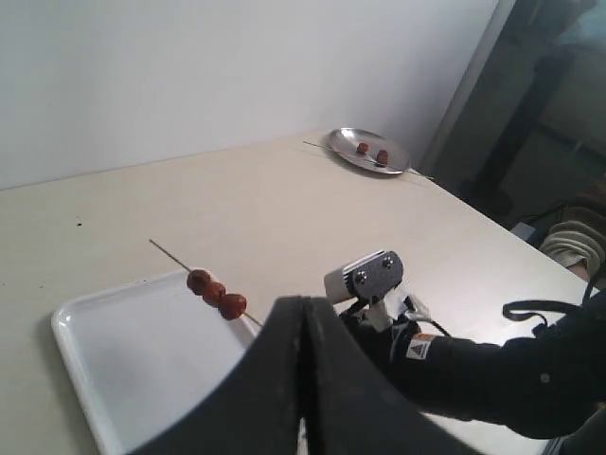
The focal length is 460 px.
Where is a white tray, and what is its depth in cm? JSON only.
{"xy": [146, 348], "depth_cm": 50.9}
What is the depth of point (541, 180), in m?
2.270
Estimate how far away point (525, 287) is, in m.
0.794
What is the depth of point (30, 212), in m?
0.631
